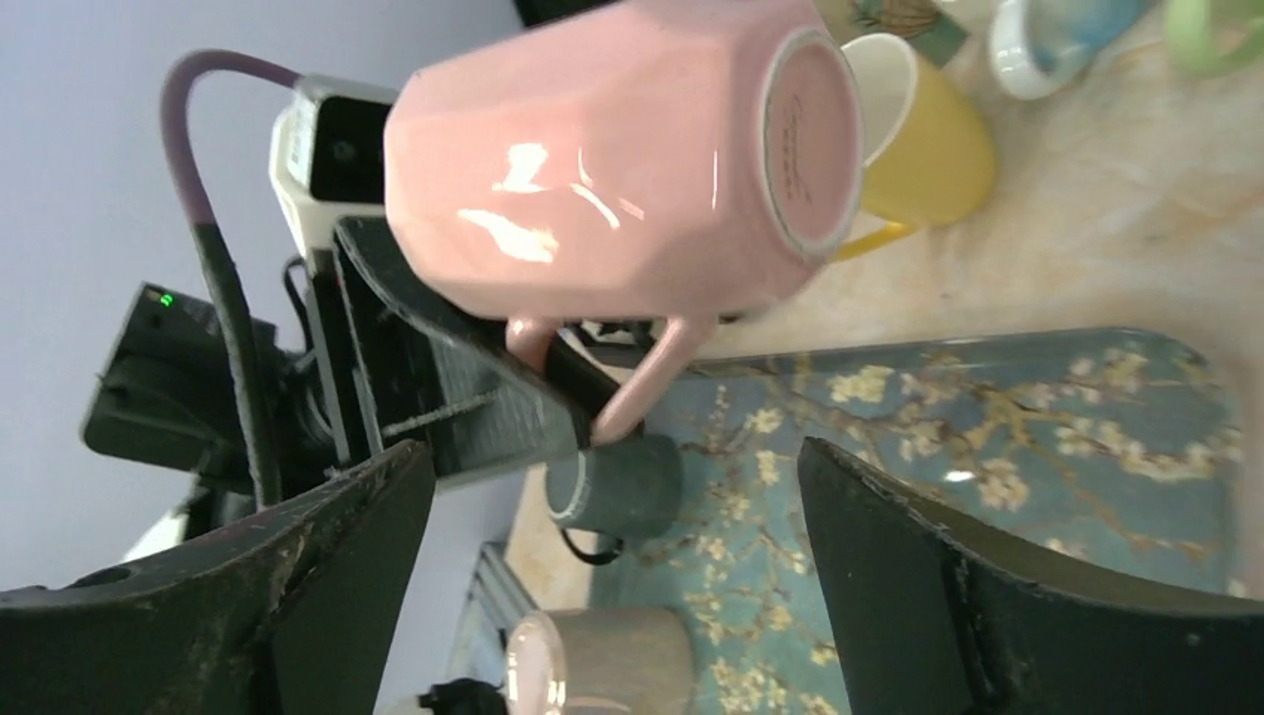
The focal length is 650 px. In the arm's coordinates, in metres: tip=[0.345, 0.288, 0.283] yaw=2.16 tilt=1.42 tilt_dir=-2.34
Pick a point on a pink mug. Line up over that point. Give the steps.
Pink mug: at (625, 152)
Going straight down, the gripper lands at: (1080, 552)
Error right in the image ≈ 0.039 m, ignoring height (the point only appears left of the landing spot because of the viewpoint)
Error up in the image ≈ 0.045 m
Image right, in the arm's axes = (cos(yaw), sin(yaw)) = (cos(2.16), sin(2.16)) = (-0.556, 0.831)
Image up, in the arm's axes = (-sin(yaw), cos(yaw)) = (-0.831, -0.556)
Move = error right × image right + error up × image up = 0.039 × (-0.556, 0.831) + 0.045 × (-0.831, -0.556) = (-0.059, 0.007) m
New position = tip + move = (0.345, 0.288) + (-0.059, 0.007) = (0.286, 0.295) m
Distance to move = √((-0.059)² + 0.007²) = 0.059 m
Lined up already (within 0.02 m)? 0.059 ≥ 0.02, so no
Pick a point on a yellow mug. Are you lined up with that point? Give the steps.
Yellow mug: at (927, 137)
Going straight down, the gripper lands at: (1080, 552)
Error right in the image ≈ 0.015 m, ignoring height (the point only appears left of the landing spot because of the viewpoint)
Error up in the image ≈ 0.187 m
Image right, in the arm's axes = (cos(yaw), sin(yaw)) = (cos(2.16), sin(2.16)) = (-0.556, 0.831)
Image up, in the arm's axes = (-sin(yaw), cos(yaw)) = (-0.831, -0.556)
Move = error right × image right + error up × image up = 0.015 × (-0.556, 0.831) + 0.187 × (-0.831, -0.556) = (-0.164, -0.092) m
New position = tip + move = (0.345, 0.288) + (-0.164, -0.092) = (0.181, 0.196) m
Distance to move = √((-0.164)² + (-0.092)²) = 0.188 m
Lined up (within 0.02 m)? 0.188 ≥ 0.02, so no
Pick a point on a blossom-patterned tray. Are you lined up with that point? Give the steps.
Blossom-patterned tray: at (1065, 431)
Going straight down, the gripper lands at: (1080, 552)
Error right in the image ≈ 0.009 m, ignoring height (the point only appears left of the landing spot because of the viewpoint)
Error up in the image ≈ 0.054 m
Image right, in the arm's axes = (cos(yaw), sin(yaw)) = (cos(2.16), sin(2.16)) = (-0.556, 0.831)
Image up, in the arm's axes = (-sin(yaw), cos(yaw)) = (-0.831, -0.556)
Move = error right × image right + error up × image up = 0.009 × (-0.556, 0.831) + 0.054 × (-0.831, -0.556) = (-0.050, -0.023) m
New position = tip + move = (0.345, 0.288) + (-0.050, -0.023) = (0.295, 0.265) m
Distance to move = √((-0.050)² + (-0.023)²) = 0.055 m
Lined up (within 0.02 m)? 0.055 ≥ 0.02, so no
